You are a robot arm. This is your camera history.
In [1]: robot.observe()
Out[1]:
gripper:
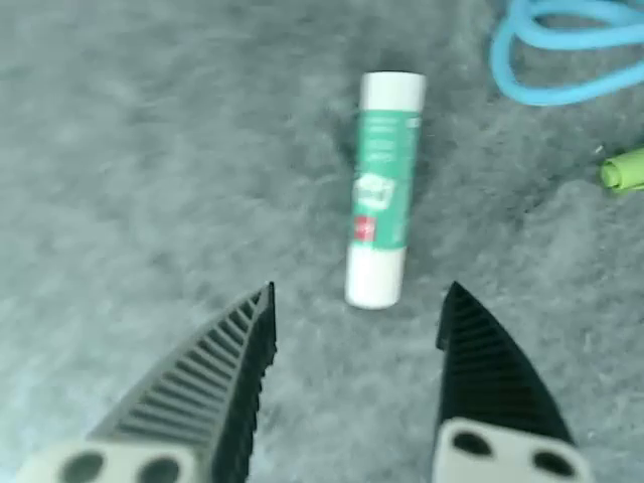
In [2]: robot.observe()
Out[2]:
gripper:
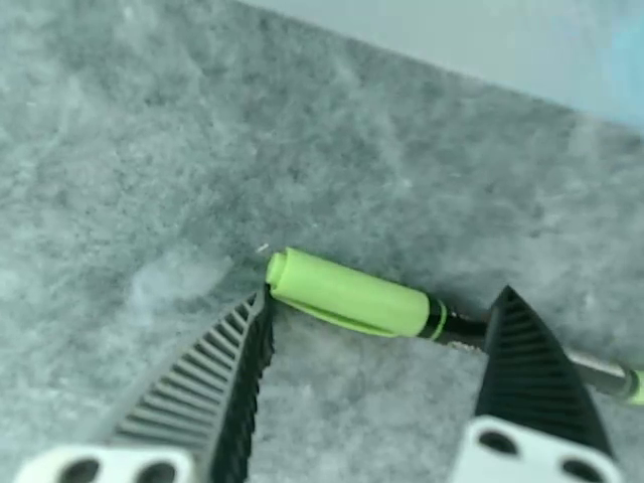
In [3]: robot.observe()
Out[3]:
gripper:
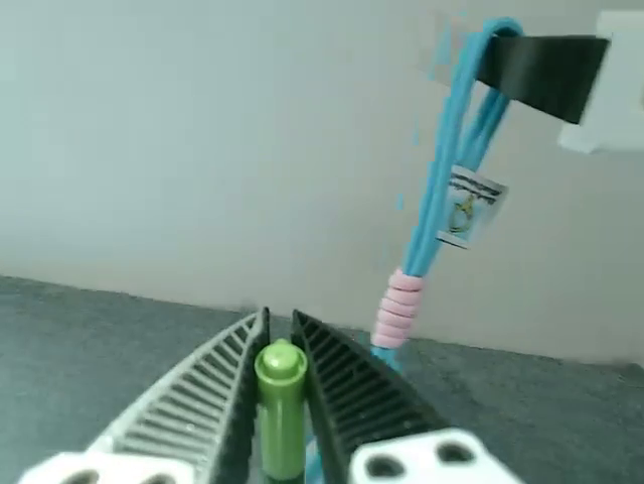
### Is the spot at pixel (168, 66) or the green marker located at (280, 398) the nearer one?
The green marker located at (280, 398)

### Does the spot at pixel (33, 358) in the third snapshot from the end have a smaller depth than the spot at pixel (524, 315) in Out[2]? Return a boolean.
False

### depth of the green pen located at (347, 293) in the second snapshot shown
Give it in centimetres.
12.0 centimeters

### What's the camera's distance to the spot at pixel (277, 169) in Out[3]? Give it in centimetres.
50.3 centimeters

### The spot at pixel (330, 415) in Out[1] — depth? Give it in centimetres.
19.4 centimeters

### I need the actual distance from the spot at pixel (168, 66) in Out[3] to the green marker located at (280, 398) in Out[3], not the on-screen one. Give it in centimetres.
42.1 centimeters

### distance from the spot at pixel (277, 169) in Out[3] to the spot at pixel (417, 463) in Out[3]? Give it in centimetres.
45.1 centimeters

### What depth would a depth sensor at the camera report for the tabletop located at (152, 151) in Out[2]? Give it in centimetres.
11.6 centimeters

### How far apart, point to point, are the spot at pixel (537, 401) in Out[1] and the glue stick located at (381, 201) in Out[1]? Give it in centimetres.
8.9 centimeters

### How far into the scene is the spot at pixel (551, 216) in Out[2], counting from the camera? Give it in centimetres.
13.3 centimeters

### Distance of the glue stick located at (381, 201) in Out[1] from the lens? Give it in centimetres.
15.9 centimeters

